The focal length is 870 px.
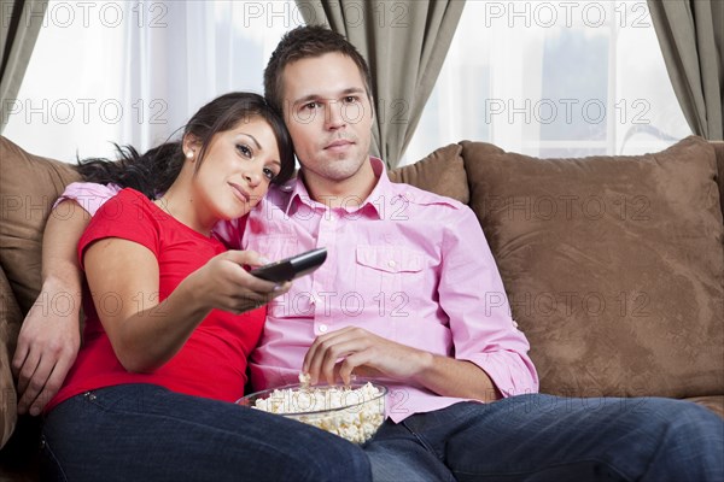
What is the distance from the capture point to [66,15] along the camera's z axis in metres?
2.96

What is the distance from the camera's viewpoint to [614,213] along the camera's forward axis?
6.91 ft

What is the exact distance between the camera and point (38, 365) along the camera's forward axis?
1527mm

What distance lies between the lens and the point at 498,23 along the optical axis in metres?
3.08

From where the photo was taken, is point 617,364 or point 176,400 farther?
point 617,364

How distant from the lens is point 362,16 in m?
2.85

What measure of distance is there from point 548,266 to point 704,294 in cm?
38

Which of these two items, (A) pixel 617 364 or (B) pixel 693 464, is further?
(A) pixel 617 364

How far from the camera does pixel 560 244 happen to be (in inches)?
81.3

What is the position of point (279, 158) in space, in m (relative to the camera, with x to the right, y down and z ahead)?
(-0.17, -0.17, 1.80)

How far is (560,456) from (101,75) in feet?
7.32

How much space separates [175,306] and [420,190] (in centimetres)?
82

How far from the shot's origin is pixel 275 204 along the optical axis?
1953 millimetres

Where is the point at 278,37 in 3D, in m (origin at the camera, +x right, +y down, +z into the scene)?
(-0.29, -0.71, 3.01)

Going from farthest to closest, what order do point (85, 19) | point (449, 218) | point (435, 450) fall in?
point (85, 19), point (449, 218), point (435, 450)

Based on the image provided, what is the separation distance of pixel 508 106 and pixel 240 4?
101 cm

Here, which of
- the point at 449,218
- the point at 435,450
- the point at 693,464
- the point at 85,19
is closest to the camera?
the point at 693,464

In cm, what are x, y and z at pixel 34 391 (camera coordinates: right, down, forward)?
(-58, 26, 152)

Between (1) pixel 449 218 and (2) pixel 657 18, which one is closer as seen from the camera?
(1) pixel 449 218

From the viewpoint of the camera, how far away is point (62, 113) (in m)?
2.98

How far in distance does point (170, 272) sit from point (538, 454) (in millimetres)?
722

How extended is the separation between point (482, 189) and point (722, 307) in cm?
63

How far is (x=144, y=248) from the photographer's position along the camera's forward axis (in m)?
1.51
